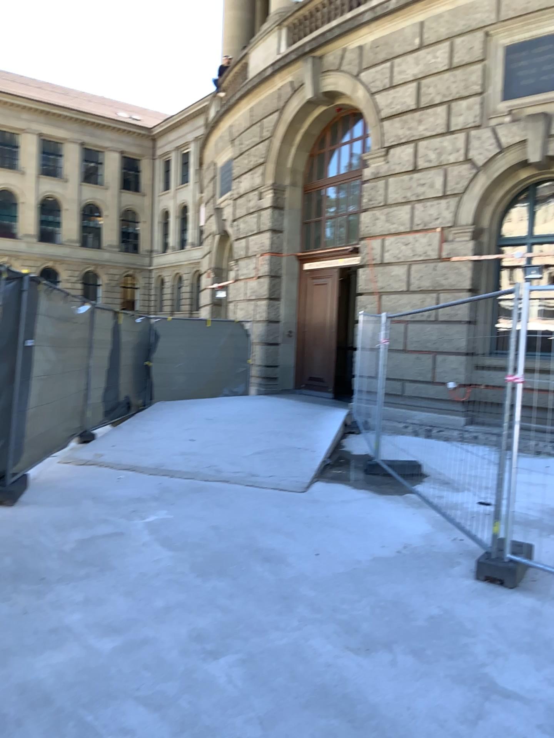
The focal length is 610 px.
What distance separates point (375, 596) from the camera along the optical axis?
12.1ft

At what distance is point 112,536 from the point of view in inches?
176

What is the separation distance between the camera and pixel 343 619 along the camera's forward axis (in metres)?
3.33

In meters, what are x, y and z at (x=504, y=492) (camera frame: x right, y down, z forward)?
(1.52, 0.85, 4.12)

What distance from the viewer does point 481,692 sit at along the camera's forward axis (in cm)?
270

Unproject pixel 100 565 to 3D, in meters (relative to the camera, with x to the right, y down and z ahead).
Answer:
(-1.13, 1.26, 3.91)

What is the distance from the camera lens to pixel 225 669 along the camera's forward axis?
2.75m

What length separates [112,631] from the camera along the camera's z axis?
3.04 metres

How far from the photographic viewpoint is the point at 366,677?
2754 millimetres

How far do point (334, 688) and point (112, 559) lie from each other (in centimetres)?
192

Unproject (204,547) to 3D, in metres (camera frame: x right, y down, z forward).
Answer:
(-0.52, 1.28, 4.34)

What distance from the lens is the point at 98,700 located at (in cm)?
247

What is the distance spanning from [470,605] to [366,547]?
1.05 meters

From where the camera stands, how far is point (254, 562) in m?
4.11
